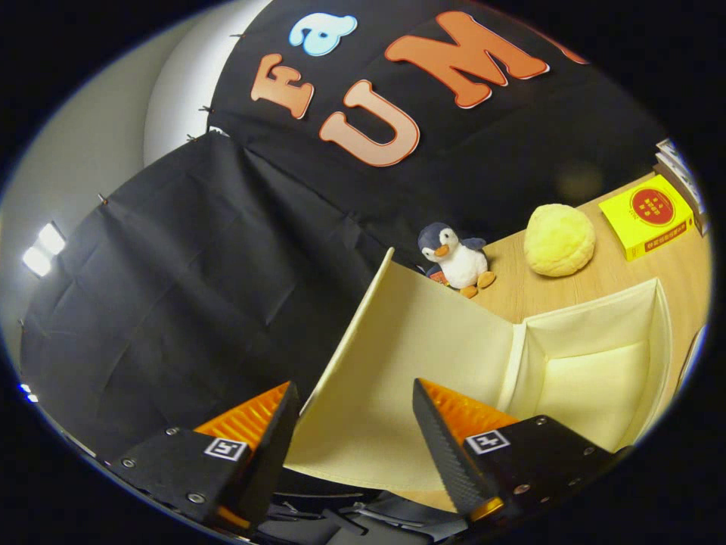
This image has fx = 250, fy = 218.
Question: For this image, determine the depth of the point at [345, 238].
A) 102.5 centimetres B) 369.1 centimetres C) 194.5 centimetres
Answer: A

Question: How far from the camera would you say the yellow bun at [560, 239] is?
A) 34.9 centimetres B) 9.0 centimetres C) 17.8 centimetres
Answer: A

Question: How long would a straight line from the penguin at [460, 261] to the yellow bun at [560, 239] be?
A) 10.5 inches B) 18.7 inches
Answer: A

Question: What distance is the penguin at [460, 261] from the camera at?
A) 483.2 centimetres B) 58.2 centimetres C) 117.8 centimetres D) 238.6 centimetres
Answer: B

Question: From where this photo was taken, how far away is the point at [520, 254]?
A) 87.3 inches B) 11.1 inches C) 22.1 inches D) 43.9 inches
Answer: C

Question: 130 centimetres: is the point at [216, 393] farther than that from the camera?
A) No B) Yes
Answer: A

